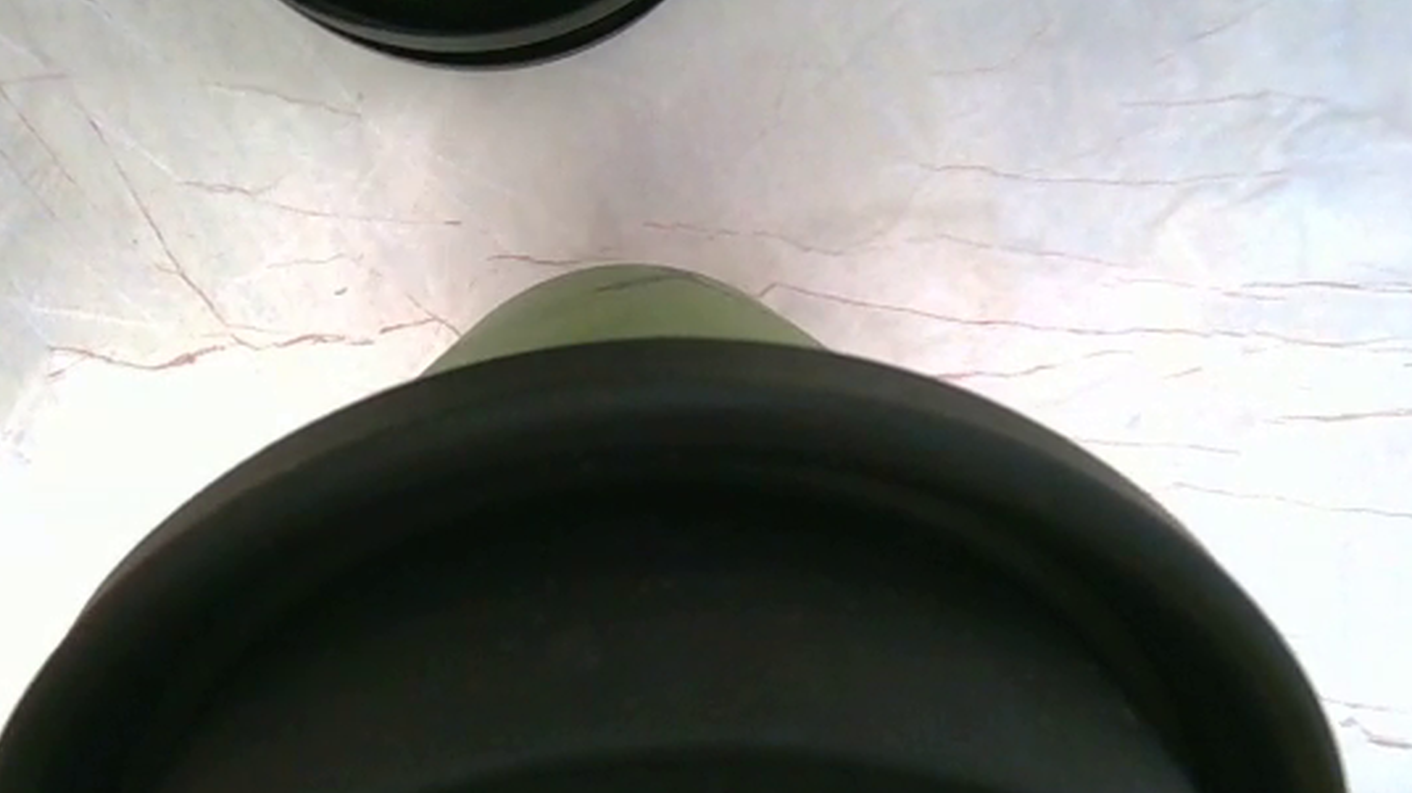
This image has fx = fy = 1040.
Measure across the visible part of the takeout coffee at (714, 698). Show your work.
Actual span ≈ 7.4 cm
Endpoints: (22, 698), (1318, 698)
Span in pixels = 1318 − 22 = 1296 px
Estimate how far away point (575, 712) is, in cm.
4.6
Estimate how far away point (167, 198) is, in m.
0.177
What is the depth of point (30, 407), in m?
0.188
